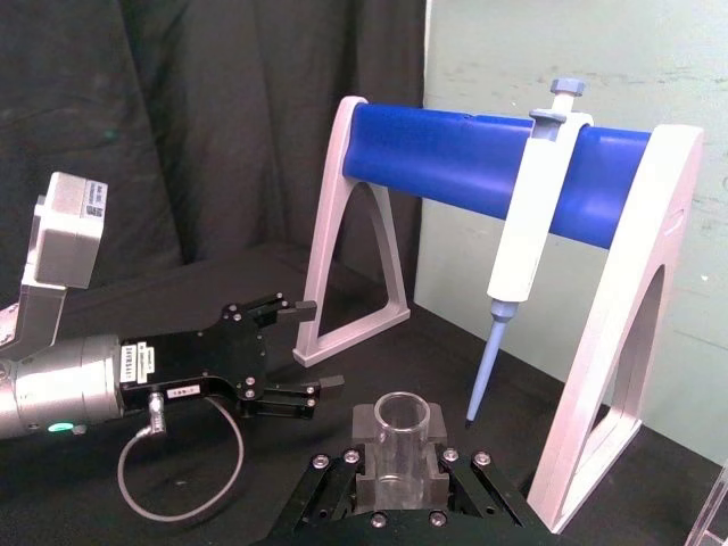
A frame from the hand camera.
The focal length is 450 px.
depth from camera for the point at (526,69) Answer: Maybe 70.3 cm.
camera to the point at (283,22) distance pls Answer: Around 68.6 cm.
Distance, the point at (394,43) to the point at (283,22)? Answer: The distance is about 20.6 cm.
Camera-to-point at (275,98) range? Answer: Close to 73.0 cm.
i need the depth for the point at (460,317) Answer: It's roughly 101.2 cm from the lens.
